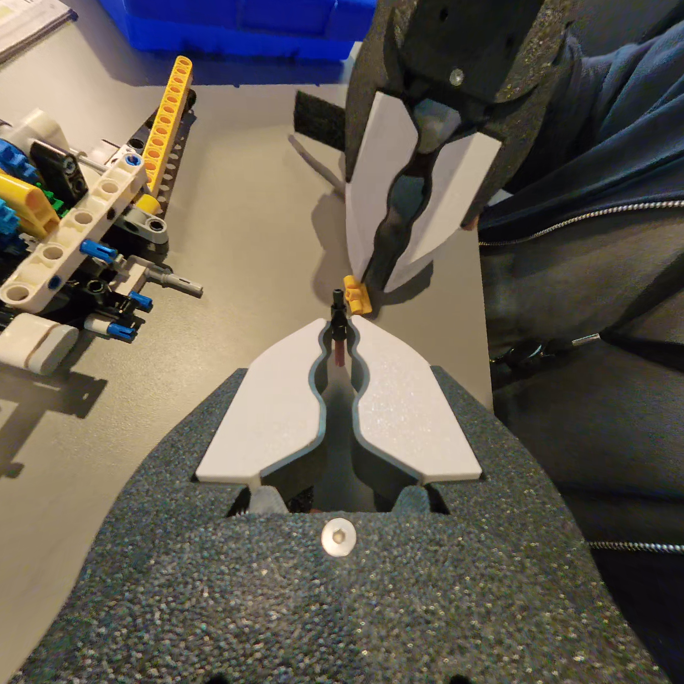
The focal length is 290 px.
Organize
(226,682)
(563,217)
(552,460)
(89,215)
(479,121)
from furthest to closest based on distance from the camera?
(563,217) > (552,460) > (479,121) > (89,215) > (226,682)

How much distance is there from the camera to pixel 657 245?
17.3 cm

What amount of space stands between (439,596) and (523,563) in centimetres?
1.5

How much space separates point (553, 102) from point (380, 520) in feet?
1.196

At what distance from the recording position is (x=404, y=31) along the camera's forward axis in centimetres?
12.4

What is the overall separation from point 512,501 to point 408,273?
0.137 metres

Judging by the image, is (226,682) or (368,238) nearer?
(226,682)

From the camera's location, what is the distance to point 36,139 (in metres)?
0.087

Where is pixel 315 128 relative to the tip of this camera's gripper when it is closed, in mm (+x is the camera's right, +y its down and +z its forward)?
(-17, -134, 49)

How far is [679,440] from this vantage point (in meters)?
0.144

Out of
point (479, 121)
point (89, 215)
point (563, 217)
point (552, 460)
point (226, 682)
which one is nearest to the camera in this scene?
point (226, 682)

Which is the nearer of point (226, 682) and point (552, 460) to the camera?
point (226, 682)

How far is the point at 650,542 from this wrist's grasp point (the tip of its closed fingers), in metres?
0.191

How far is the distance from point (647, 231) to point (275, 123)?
25.7 centimetres

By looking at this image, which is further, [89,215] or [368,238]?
[368,238]

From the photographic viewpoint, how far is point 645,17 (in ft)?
1.560

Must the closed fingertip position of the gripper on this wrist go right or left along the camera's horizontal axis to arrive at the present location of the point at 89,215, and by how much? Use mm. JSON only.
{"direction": "left", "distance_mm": 88}

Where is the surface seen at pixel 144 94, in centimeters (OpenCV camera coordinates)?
(-11.8, -14.8, 17.1)

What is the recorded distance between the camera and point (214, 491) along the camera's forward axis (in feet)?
0.198

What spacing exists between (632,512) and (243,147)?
312mm

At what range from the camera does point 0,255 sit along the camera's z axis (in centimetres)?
8.7

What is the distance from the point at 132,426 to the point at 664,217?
1.037 feet

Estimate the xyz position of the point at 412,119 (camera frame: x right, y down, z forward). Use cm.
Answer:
(3.4, -10.8, 14.0)

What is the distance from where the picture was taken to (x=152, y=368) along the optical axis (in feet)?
0.417

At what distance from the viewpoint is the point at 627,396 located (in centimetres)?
16.5

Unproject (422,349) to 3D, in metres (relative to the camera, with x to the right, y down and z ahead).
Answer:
(0.055, 0.005, 0.197)

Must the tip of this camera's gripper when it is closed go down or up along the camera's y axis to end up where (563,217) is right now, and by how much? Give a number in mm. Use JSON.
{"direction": "up", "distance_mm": 93}
